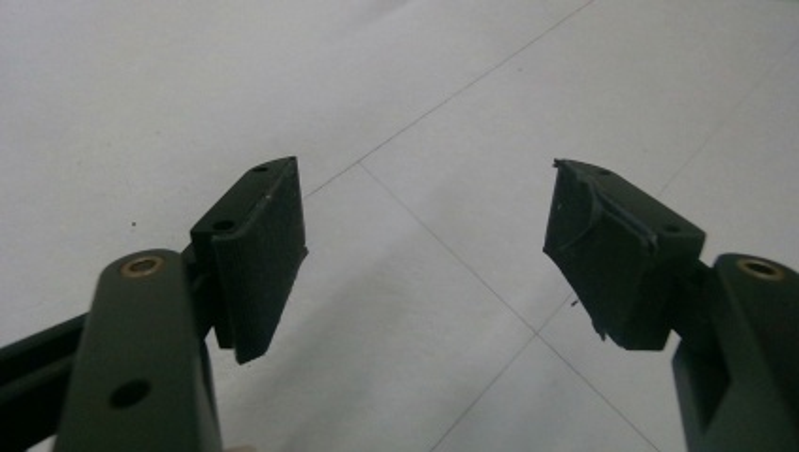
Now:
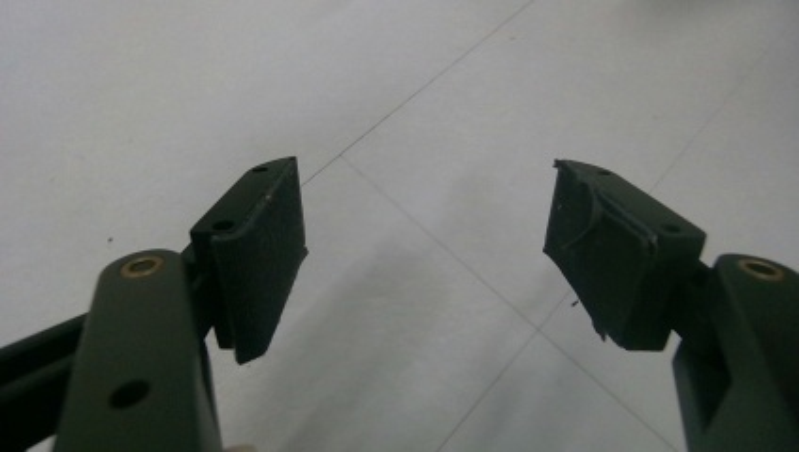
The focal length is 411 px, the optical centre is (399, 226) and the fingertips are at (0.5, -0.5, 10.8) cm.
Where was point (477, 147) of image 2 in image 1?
[487, 163]
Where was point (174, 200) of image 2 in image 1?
[197, 192]
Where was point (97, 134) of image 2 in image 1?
[125, 124]
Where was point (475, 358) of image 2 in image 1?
[477, 357]
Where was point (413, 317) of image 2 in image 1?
[421, 315]
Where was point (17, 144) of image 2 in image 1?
[46, 126]
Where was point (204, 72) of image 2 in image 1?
[232, 74]
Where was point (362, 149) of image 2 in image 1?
[380, 158]
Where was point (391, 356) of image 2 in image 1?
[395, 354]
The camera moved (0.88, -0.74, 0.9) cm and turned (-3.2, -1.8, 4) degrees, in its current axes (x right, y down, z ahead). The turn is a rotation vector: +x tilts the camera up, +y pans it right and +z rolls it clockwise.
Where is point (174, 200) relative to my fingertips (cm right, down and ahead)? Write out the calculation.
Match in image 1: (197, 192)
Lens distortion: small
Without the rotation = (197, 192) rotated by (3.2, 1.8, -4) degrees = (209, 183)
Shift in x = 209 - 174 = 35 px
Pixels from centre = 209 - 399 = -190 px
Depth = (focal length * move right - pixels from centre * move ahead) / shift = (411 * 0.88 - (-190) * 0.9) / 35 = (361.68 - (-171)) / 35 = 532.68 / 35 = 15.2 cm
Right of the camera = (x - centre x) * depth / focal length = (174 - 399) * 15.2 / 411 = -8.3 cm
Down from the camera = (y - centre y) * depth / focal length = (200 - 226) * 15.2 / 411 = -1.0 cm
From the fingertips = (right, down, depth) - fingertips = (-8.3, -1.0, 15.2) - (0.5, -0.5, 10.8) = (-8.8, -0.5, 4.4) cm
Between the fingers? no
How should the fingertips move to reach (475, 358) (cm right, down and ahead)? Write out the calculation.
Match in image 1: (477, 357)
Lens distortion: small
Without the rotation = (477, 357) rotated by (3.2, 1.8, -4) degrees = (497, 327)
Shift in y = 327 - 358 = -31 px
Pixels from centre = 327 - 226 = 101 px
Depth = (focal length * move down - pixels from centre * move ahead) / shift = (411 * (-0.74) - 101 * 0.9) / (-31) = (-304.14 - 90.9) / (-31) = -395.04 / (-31) = 12.7 cm
Right of the camera = (x - centre x) * depth / focal length = (475 - 399) * 12.7 / 411 = 2.3 cm
Down from the camera = (y - centre y) * depth / focal length = (358 - 226) * 12.7 / 411 = 4.1 cm
From the fingertips = (right, down, depth) - fingertips = (2.3, 4.1, 12.7) - (0.5, -0.5, 10.8) = (1.8, 4.6, 1.9) cm
Between the fingers? no
